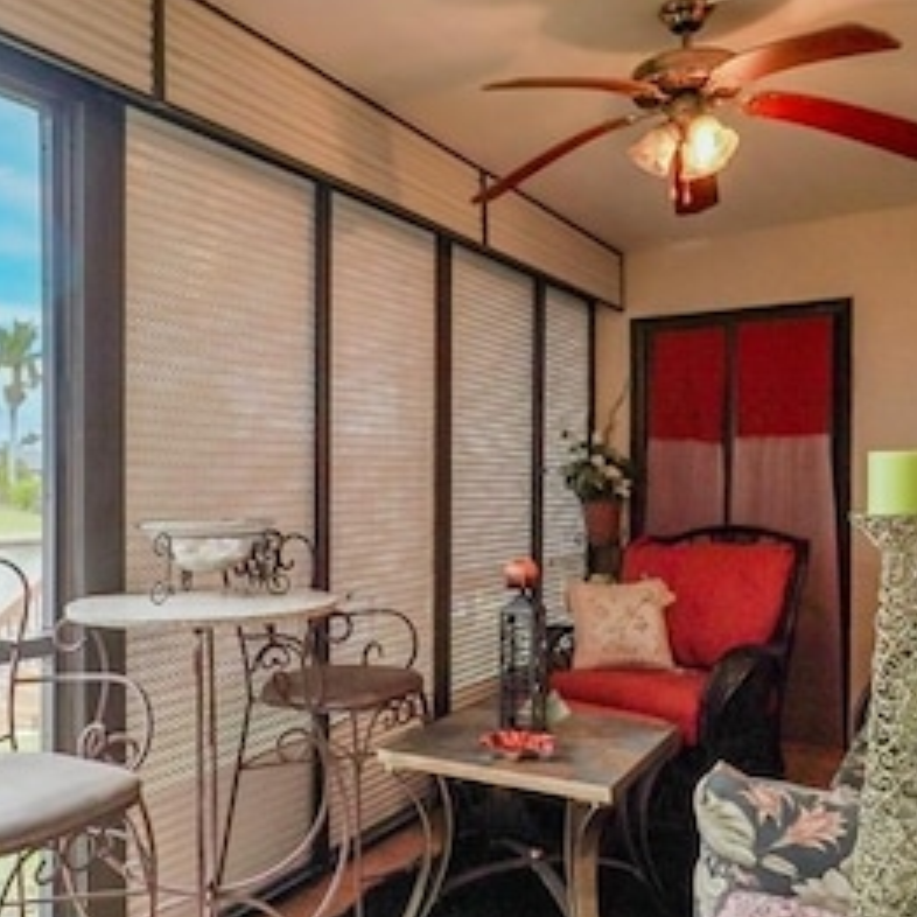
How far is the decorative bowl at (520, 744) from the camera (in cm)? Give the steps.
Edge pixels: (484, 744), (555, 744)
True span ≈ 17.8 cm
Span in the image = 555 - 484 = 71 px
Focal length ≈ 910 px
Depth = focal length · true span / span in the image = 910 · 17.8 / 71 = 228.1 cm
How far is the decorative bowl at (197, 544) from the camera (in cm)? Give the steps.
Edge pixels: (141, 531), (271, 529)
True span ≈ 29.4 cm
Span in the image = √((271 - 141)² + (531 - 529)²) = 130 px
Depth = focal length · true span / span in the image = 910 · 29.4 / 130 = 205.8 cm
